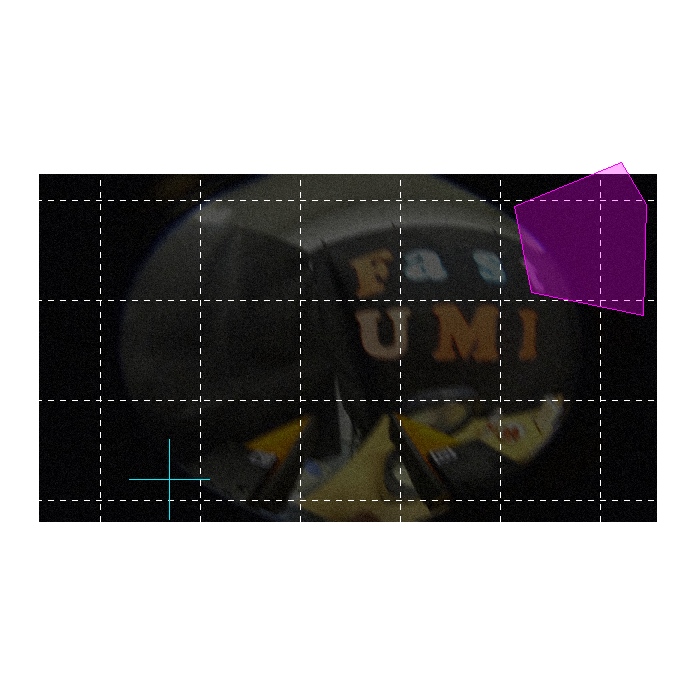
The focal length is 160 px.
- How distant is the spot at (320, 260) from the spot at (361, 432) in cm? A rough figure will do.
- 162cm
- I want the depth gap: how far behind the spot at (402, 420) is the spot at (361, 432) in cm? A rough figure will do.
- 99cm
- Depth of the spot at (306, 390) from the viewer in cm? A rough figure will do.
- 81cm
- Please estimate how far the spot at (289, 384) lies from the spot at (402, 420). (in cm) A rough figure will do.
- 69cm
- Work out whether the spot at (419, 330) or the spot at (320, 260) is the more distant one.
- the spot at (320, 260)
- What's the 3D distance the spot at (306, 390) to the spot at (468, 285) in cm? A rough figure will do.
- 108cm
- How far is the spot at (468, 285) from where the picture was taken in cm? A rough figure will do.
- 54cm
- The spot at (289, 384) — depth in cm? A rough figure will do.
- 71cm
